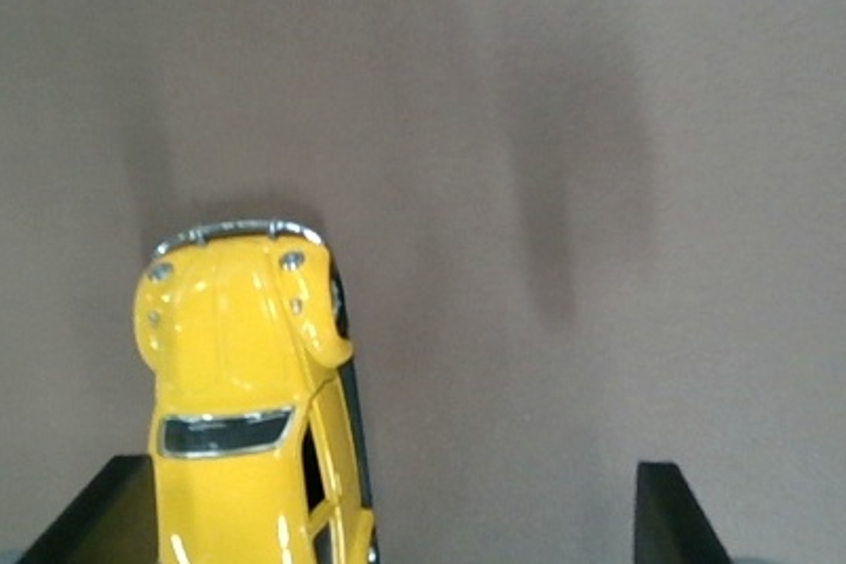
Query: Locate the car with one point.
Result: 256,465
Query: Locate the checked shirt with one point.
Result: Checked shirt not visible.
